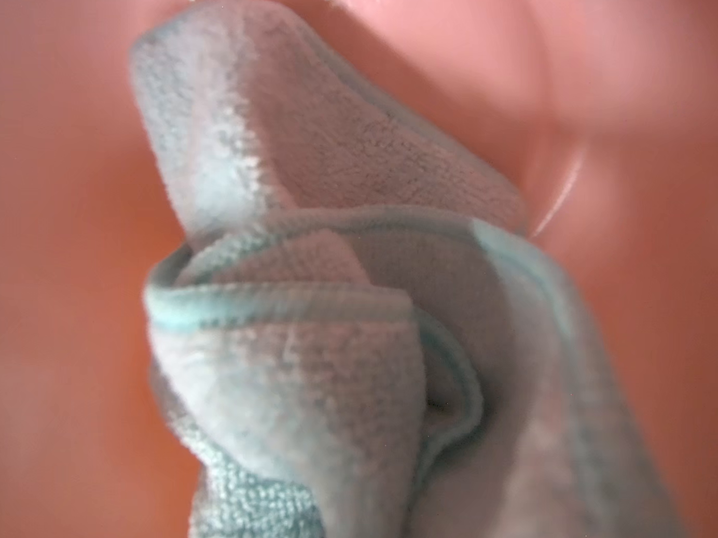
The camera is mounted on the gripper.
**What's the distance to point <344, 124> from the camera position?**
3.8 in

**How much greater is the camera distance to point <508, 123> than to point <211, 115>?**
0.9 in

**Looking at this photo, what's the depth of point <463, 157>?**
4.1 in

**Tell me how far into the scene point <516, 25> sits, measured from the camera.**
3.7 in

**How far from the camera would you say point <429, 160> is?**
3.9 in

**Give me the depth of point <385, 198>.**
3.9 in

